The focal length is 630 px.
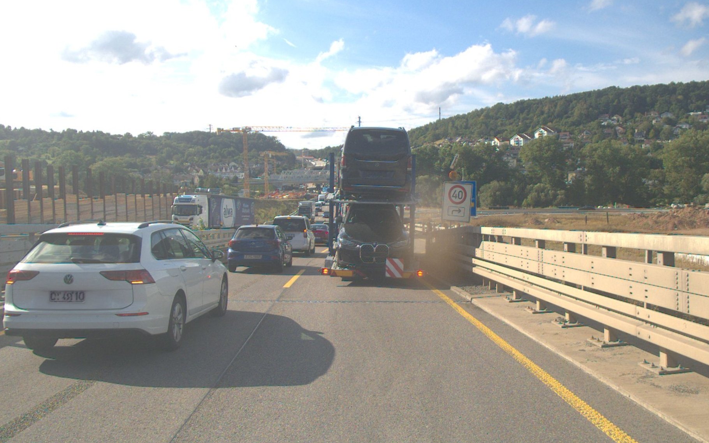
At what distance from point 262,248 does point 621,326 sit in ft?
44.3

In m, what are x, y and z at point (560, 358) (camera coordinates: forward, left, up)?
(7.11, -2.33, -1.48)

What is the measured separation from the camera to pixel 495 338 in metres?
8.44

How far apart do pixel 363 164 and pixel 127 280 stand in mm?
9620

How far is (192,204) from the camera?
57.5 metres

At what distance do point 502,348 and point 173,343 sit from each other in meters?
3.86

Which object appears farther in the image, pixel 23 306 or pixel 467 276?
pixel 467 276

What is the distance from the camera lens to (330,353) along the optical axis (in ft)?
23.9

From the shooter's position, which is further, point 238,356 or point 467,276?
point 467,276

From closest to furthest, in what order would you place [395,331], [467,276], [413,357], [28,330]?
[28,330], [413,357], [395,331], [467,276]

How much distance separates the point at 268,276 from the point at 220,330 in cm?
924

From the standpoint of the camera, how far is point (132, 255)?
21.3ft

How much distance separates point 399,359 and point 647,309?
262 cm

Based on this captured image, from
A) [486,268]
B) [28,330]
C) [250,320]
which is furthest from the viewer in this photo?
[486,268]

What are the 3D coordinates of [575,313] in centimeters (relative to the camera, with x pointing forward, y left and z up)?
(883, -311, -124)

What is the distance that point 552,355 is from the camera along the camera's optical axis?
7206 millimetres

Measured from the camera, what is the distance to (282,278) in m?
17.4

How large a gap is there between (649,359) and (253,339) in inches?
185

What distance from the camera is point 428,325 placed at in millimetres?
9301

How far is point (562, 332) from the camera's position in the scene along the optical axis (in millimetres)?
8312

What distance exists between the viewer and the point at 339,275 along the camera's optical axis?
49.4 ft

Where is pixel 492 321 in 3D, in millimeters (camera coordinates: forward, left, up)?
(9692, -2134, -1472)

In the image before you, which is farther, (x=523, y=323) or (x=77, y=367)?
(x=523, y=323)
